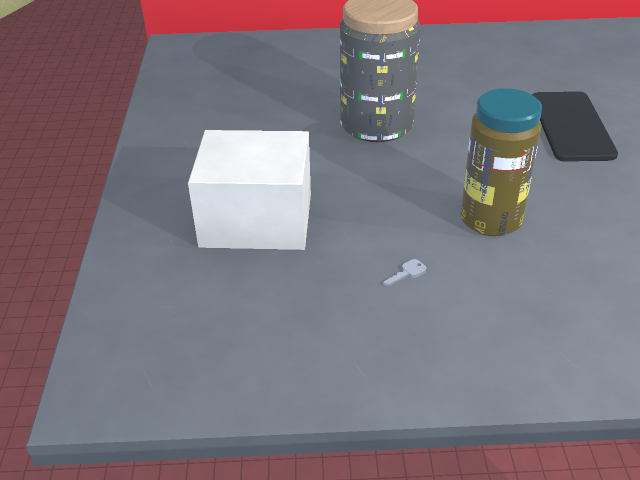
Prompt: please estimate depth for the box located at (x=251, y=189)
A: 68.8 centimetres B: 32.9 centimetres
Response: A

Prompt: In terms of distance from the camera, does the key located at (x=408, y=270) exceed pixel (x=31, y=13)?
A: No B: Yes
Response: A

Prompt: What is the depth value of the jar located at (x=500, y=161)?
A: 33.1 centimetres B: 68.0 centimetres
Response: B

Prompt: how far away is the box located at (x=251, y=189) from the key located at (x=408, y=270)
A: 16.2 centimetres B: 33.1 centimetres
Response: A

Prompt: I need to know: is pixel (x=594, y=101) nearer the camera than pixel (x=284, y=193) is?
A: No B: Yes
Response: A

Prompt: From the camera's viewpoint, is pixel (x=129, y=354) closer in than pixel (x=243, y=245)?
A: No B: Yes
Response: B

